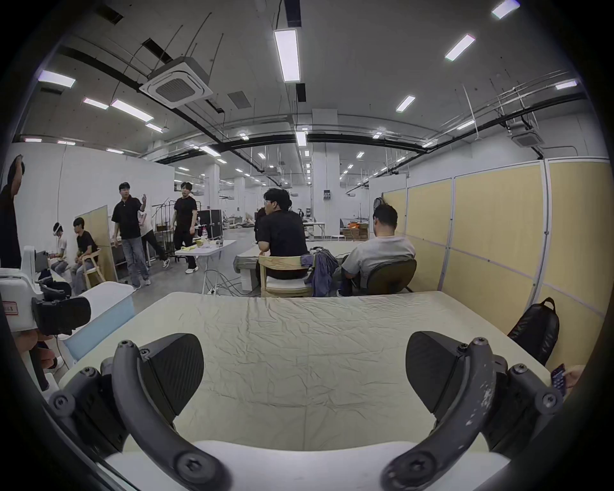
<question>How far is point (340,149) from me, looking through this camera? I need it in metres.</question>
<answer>6.54 m</answer>
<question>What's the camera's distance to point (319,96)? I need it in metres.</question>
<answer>4.90 m</answer>
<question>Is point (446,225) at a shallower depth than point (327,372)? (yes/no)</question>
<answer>no</answer>
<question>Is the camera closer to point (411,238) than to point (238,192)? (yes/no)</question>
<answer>yes</answer>
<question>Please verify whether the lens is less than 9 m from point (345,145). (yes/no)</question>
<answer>yes</answer>
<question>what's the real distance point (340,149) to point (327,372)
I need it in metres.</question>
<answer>7.50 m</answer>
